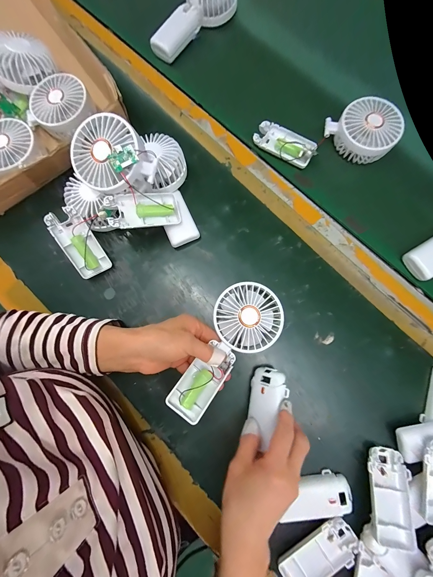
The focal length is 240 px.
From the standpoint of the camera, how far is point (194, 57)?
0.467 metres

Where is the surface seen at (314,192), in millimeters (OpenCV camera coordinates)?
(153, -149, 380)

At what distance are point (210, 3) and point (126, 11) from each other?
0.209 metres

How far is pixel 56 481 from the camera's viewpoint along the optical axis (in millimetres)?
185

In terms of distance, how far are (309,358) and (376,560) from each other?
22.5 centimetres

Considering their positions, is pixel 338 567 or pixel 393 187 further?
pixel 393 187

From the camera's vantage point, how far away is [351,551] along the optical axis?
0.289 m

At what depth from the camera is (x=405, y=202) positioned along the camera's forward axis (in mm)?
372

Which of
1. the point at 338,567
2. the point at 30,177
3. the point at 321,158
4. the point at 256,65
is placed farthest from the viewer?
the point at 256,65

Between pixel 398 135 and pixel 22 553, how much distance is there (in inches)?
22.91

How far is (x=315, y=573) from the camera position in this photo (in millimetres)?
291

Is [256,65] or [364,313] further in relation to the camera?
[256,65]

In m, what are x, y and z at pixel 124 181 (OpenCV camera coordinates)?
(-0.110, -0.128, 0.292)

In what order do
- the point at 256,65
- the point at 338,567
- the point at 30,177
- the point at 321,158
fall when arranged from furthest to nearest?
1. the point at 256,65
2. the point at 321,158
3. the point at 30,177
4. the point at 338,567

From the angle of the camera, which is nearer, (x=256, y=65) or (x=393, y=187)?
(x=393, y=187)

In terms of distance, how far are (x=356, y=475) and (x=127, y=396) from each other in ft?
1.022

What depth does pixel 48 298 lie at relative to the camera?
36.0 cm

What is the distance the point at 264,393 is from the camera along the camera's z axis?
30.1cm

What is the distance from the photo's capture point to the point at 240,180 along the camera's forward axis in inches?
14.97

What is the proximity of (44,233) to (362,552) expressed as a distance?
0.597 metres

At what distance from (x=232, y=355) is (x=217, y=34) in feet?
1.874

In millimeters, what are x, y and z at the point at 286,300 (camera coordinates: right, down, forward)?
(100, 17, 349)

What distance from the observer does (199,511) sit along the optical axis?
304 mm
